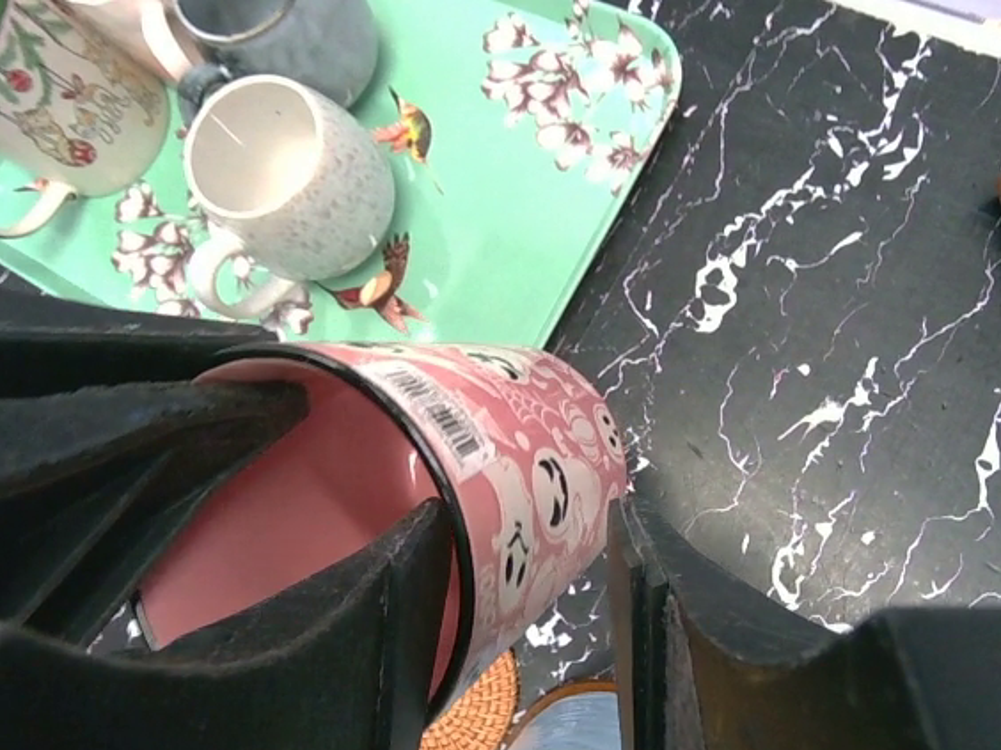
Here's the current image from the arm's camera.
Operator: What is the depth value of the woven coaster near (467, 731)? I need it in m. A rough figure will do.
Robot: The depth is 0.37 m.
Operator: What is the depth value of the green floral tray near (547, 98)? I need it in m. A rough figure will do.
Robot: The depth is 0.41 m.
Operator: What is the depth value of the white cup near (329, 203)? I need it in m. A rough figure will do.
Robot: The depth is 0.35 m.
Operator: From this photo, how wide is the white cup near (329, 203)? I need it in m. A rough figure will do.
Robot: Roughly 0.10 m.
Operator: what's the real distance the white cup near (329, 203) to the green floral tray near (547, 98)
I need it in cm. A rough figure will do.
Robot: The distance is about 15 cm.
